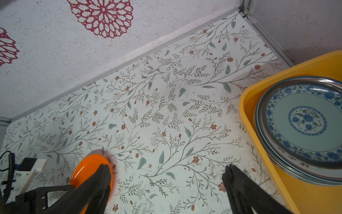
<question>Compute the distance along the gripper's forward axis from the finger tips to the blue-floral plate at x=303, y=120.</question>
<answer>Around 12.7 centimeters.</answer>
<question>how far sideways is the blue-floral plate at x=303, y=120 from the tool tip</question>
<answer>25.8 centimeters to the right.</answer>
